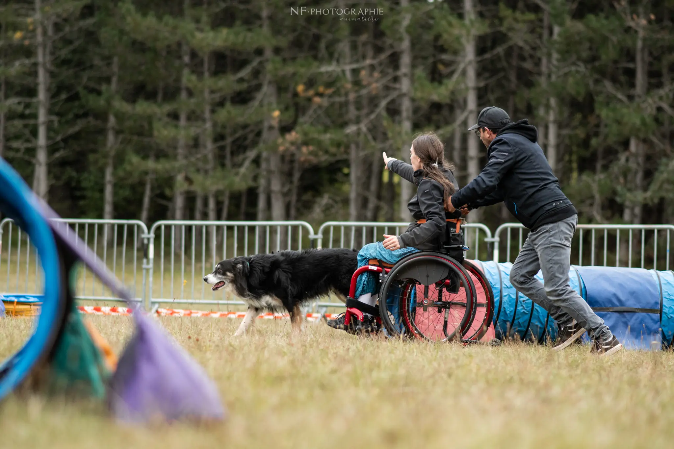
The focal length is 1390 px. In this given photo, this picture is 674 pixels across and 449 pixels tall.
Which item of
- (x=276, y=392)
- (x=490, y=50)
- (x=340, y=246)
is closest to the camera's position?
(x=276, y=392)

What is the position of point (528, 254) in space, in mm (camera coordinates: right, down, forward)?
(1514, 235, 11016)

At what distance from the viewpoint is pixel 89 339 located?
6121mm

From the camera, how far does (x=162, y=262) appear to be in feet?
66.1

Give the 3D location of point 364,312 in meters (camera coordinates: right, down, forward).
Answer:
(0.23, 0.74, 11.69)

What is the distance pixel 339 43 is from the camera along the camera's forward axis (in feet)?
141

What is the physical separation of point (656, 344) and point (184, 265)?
1134 cm

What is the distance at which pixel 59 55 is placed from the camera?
45719 mm

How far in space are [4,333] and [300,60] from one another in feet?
94.4

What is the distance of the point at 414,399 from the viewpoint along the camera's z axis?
624 cm

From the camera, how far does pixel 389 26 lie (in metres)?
35.8

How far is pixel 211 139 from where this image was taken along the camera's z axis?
43562 millimetres

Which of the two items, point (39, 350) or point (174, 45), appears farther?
point (174, 45)

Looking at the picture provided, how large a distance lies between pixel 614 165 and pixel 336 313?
17860 millimetres

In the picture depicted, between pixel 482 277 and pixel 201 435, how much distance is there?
21.0 feet

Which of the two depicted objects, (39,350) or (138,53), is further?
(138,53)

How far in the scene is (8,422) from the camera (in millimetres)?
5160

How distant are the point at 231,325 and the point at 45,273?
28.4 ft

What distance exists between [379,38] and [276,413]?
1597 inches

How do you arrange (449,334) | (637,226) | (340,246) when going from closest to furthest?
(449,334) < (637,226) < (340,246)

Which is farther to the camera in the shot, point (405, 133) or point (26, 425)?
point (405, 133)

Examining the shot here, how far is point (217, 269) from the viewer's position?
14.1m

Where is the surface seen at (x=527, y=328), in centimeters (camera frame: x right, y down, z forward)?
(166, 91, 1210)
